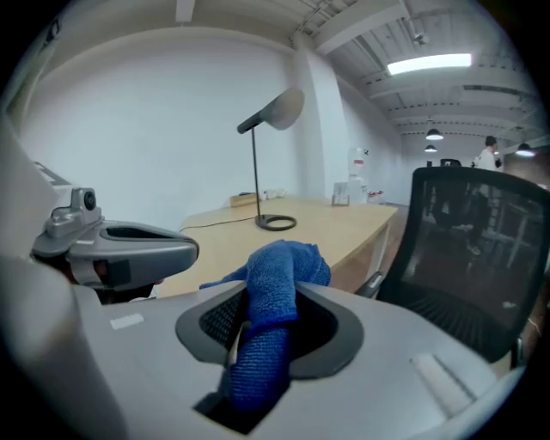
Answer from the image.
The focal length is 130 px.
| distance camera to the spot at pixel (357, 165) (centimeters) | 173 |
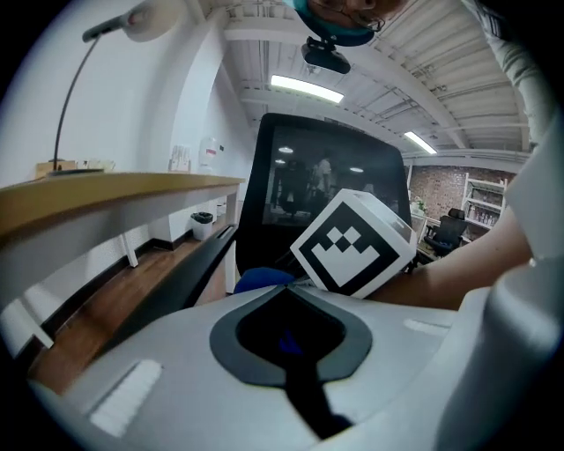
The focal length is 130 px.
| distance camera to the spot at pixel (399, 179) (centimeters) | 34 |
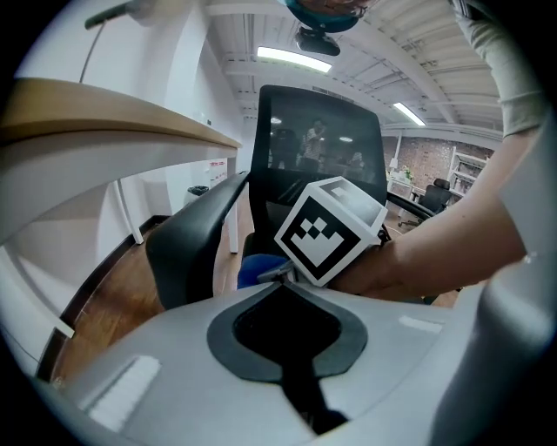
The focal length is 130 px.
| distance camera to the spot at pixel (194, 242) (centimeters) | 8 |
